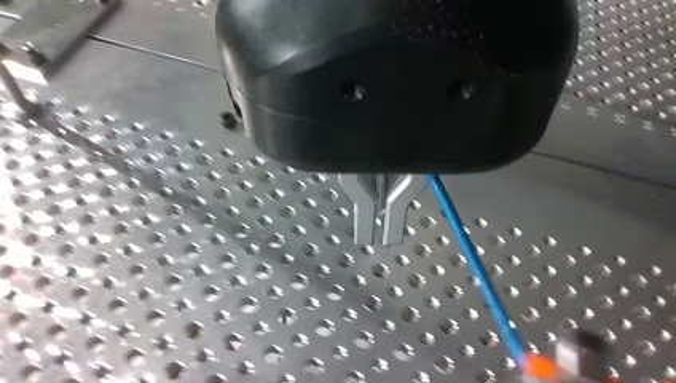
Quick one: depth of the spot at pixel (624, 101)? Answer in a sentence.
Seen from the camera, the spot at pixel (624, 101) lies at a depth of 36 cm.

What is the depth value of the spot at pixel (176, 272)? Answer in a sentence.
The camera sees the spot at pixel (176, 272) at a depth of 25 cm.

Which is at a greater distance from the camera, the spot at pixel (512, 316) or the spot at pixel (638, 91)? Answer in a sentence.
From the camera's viewpoint, the farther of the spot at pixel (512, 316) and the spot at pixel (638, 91) is the spot at pixel (638, 91).

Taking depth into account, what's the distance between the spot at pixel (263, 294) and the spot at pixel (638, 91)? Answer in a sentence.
In the real scene, the spot at pixel (263, 294) and the spot at pixel (638, 91) are separated by 32 cm, point to point.

